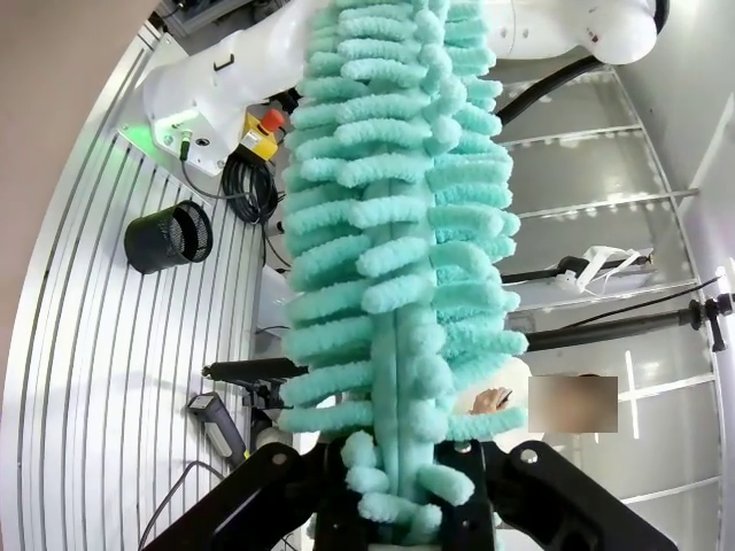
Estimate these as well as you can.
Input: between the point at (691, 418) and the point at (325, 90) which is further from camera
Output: the point at (691, 418)
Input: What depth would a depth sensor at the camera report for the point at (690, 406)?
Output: 1.74 m
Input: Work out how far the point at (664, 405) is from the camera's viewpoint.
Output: 1.82 m
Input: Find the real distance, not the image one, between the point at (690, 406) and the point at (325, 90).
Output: 2.55 m
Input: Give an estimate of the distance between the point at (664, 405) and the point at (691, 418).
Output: 0.20 m
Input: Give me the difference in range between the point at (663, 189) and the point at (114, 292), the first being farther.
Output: 1.75 m
